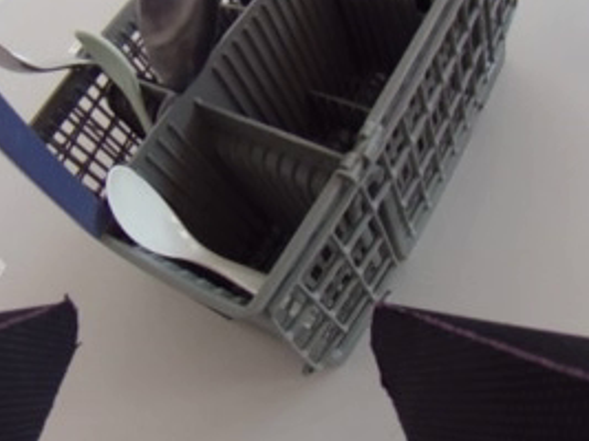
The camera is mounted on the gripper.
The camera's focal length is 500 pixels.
- How much is the distance from the spot at (552, 294) to the spot at (415, 259) (m)?
- Approx. 0.073 m
- Tell me if the spot at (475, 38) is beyond 0.4 m from the camera. True or false?
- False
- What's the camera depth reading for the spot at (415, 259) (m)?
- Approx. 0.248 m
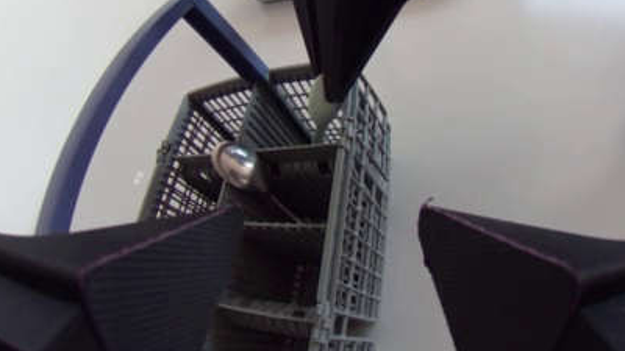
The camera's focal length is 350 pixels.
- How much is the distance from the spot at (77, 60) to the spot at (117, 247) (m)?
- Approx. 0.710 m
- Tell me if the spot at (117, 247) is beyond 0.03 m from the camera. True or false?
- True
- What's the camera depth reading for the spot at (89, 167) (m)?
- Approx. 0.536 m
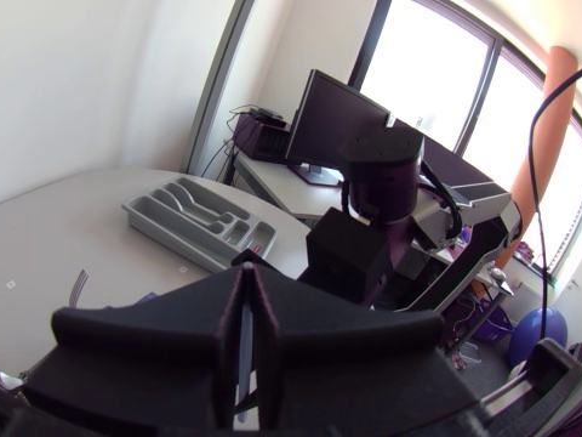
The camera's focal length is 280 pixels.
- How much is the distance from the spot at (70, 32) to the spot at (449, 260) (m)?
- Approx. 1.869 m
- Tell me if the spot at (449, 260) is beyond 3 m from the camera. True or false?
- False
- What's the camera depth reading for the spot at (15, 171) (m)?
- Approx. 0.423 m
